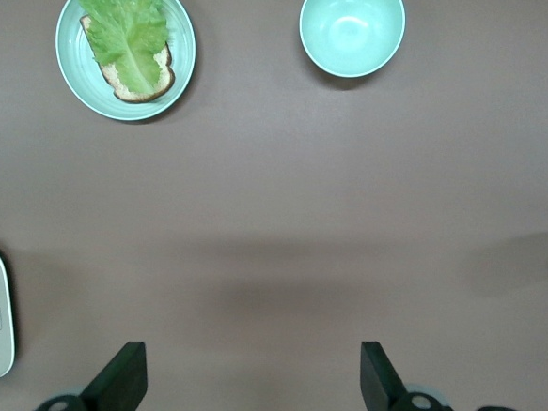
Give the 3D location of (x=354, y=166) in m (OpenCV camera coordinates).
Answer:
(0.121, -0.058, 0.546)

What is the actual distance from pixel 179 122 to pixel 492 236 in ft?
1.664

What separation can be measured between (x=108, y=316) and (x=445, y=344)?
55.1 centimetres

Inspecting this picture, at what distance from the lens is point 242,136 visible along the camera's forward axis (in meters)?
0.549

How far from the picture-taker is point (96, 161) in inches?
22.25

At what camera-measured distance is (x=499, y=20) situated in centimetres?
51.0

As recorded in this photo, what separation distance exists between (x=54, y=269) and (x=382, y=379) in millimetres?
619

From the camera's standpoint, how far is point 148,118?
553 mm

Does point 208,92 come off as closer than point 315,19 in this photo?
No

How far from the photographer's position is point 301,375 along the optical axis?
1.953ft

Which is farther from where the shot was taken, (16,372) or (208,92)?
(16,372)

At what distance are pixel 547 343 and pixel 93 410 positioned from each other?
690 mm

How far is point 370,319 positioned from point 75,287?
1.584 feet

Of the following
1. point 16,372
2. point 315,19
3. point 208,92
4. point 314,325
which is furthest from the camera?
point 16,372

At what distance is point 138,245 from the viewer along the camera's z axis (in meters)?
0.579

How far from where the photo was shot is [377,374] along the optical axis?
121mm

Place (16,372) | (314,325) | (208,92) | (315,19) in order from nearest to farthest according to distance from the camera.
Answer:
(315,19)
(208,92)
(314,325)
(16,372)

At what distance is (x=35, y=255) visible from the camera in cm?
59.0

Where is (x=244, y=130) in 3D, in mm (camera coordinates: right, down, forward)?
(-43, -112, 548)

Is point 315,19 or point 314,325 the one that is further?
point 314,325

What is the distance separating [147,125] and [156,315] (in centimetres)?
30.5

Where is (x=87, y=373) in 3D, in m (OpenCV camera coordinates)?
(-0.318, 0.288, 0.614)

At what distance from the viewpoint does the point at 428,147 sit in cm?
53.8
